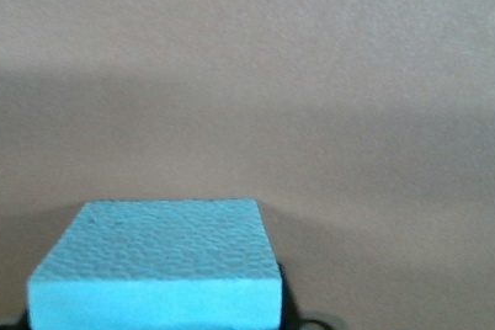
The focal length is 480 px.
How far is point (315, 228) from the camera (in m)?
0.167
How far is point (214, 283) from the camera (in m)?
0.109
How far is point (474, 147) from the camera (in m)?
0.163
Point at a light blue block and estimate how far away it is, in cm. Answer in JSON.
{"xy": [155, 296], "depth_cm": 10.9}
